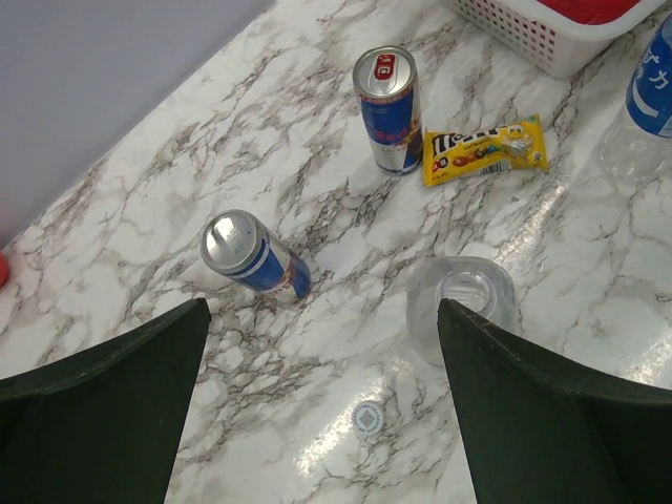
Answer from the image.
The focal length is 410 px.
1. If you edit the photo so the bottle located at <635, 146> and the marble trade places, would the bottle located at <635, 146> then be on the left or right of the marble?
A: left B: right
A
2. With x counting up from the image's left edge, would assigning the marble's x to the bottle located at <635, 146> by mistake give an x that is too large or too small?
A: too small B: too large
A
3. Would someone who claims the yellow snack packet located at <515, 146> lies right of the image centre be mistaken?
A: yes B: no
B
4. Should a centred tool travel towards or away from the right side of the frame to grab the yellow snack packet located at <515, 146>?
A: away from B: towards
B
